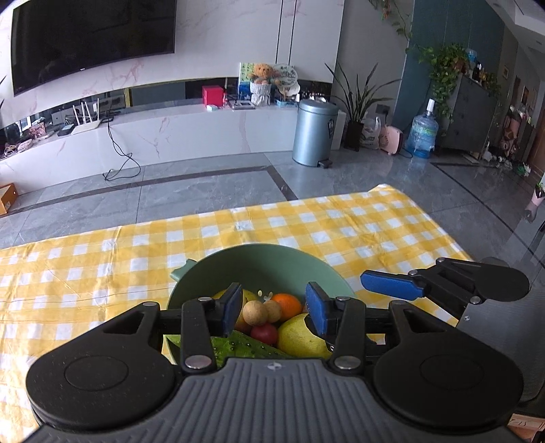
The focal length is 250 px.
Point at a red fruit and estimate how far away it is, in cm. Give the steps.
Location: (264, 333)
Edges: (252, 327), (278, 337)
Apparent size = √((278 − 252)² + (337 − 327)²) = 28 px
Actual size ≈ 2.9 cm
Distance = focal length × actual size / apparent size = 250 × 2.9 / 28 = 25.9 cm
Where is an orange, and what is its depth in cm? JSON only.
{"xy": [288, 305], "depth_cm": 28.3}
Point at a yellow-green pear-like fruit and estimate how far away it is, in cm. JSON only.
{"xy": [300, 337], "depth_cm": 23.7}
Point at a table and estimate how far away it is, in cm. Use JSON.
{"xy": [102, 259], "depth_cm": 35.3}
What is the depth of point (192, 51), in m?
1.285
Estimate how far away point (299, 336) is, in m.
0.238
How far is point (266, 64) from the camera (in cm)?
147.6
